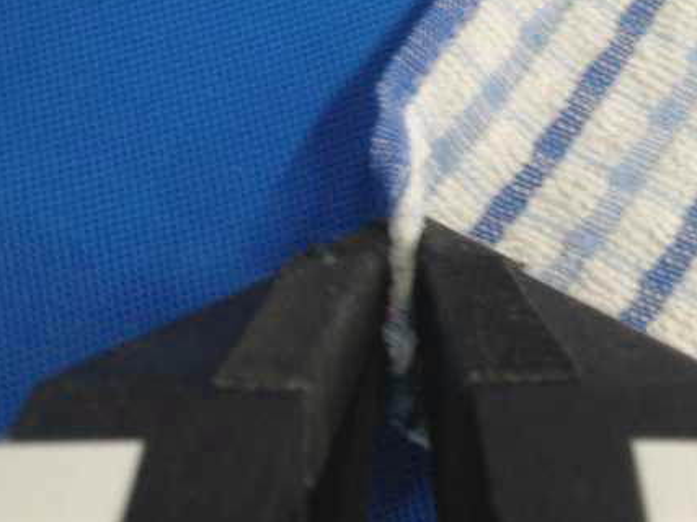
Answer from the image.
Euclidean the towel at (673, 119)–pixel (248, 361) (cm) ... 10.2
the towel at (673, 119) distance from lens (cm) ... 17.2
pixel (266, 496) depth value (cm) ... 7.8
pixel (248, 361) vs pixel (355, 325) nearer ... pixel (248, 361)
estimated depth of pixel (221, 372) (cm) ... 9.7
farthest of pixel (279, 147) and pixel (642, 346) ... pixel (279, 147)
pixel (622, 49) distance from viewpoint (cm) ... 17.6
